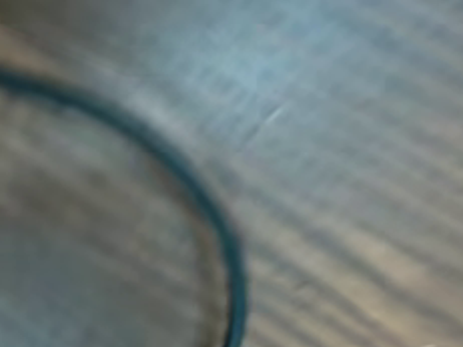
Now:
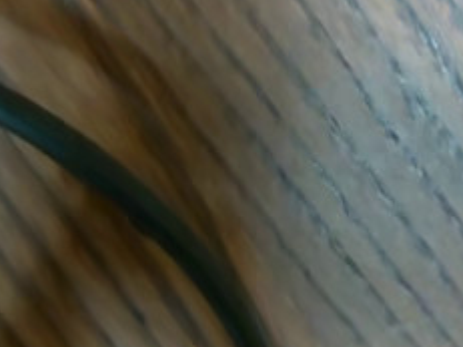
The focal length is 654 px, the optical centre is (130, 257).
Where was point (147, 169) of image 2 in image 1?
[56, 76]
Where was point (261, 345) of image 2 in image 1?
[188, 165]
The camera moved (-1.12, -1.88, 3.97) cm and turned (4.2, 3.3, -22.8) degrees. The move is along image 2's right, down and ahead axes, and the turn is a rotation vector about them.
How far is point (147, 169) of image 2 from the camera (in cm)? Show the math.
In image 1: (56, 76)
Lens distortion: small
Without the rotation = (56, 76) rotated by (-4.2, -3.3, 22.8) degrees = (86, 103)
Parallax in y = 103 - 169 = -66 px
Pixels from centre = 103 - 257 = -154 px
Depth = (focal length * move down - pixels from centre * move ahead) / parallax = (654 * (-1.88) - (-154) * 3.97) / (-66) = (-1229.52 - (-611.38)) / (-66) = -618.14 / (-66) = 9.4 cm
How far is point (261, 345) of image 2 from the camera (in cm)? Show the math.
In image 1: (188, 165)
Lens distortion: small
Without the rotation = (188, 165) rotated by (-4.2, -3.3, 22.8) degrees = (172, 234)
Parallax in y = 234 - 345 = -111 px
Pixels from centre = 234 - 257 = -23 px
Depth = (focal length * move down - pixels from centre * move ahead) / parallax = (654 * (-1.88) - (-23) * 3.97) / (-111) = (-1229.52 - (-91.31)) / (-111) = -1138.21 / (-111) = 10.3 cm
